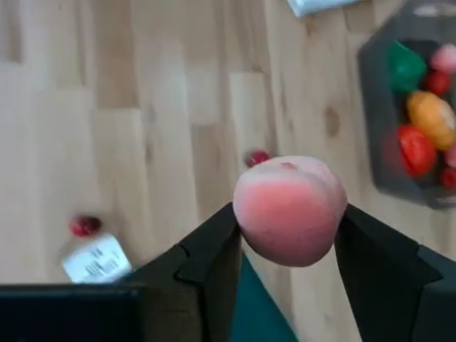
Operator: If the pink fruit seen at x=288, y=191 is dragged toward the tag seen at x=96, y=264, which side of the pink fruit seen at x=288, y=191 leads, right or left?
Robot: left
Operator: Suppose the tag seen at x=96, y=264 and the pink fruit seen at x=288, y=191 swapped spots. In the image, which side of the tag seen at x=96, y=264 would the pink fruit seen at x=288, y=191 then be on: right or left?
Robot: left
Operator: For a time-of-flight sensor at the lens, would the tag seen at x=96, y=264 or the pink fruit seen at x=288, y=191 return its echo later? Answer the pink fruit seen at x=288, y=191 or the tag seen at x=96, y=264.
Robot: the tag
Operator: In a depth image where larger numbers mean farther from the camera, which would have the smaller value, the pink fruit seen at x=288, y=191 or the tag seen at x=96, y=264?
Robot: the pink fruit
